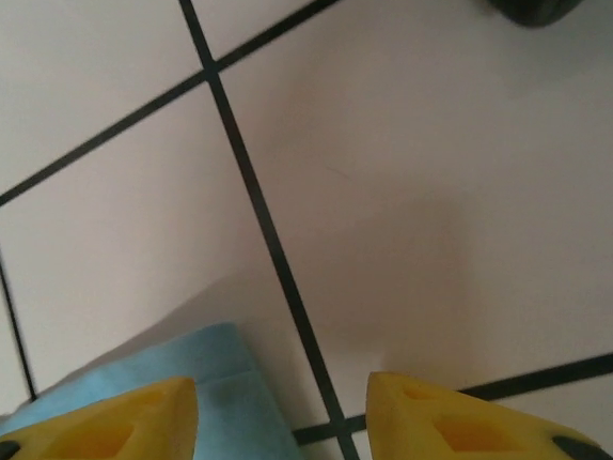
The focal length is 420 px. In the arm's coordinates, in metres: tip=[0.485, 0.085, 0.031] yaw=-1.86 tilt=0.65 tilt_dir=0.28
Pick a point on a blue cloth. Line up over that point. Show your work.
Blue cloth: pixel (246, 447)
Spot straight below the gripper: (302, 380)
Gap right in the image ≈ -0.015 m
Gap up in the image ≈ -0.018 m
Image right, in the arm's axes = (cos(yaw), sin(yaw)) = (cos(-1.86), sin(-1.86)) = (-0.285, -0.958)
Image up, in the arm's axes = (-sin(yaw), cos(yaw)) = (0.958, -0.285)
Move = gap right × image right + gap up × image up = -0.015 × (-0.285, -0.958) + (-0.018) × (0.958, -0.285) = (-0.013, 0.019) m
Goal = tip + move = (0.485, 0.085) + (-0.013, 0.019) = (0.472, 0.104) m
Distance to move = √((-0.013)² + 0.019²) = 0.023 m
Lined up already (within 0.02 m)? 0.023 ≥ 0.02, so no
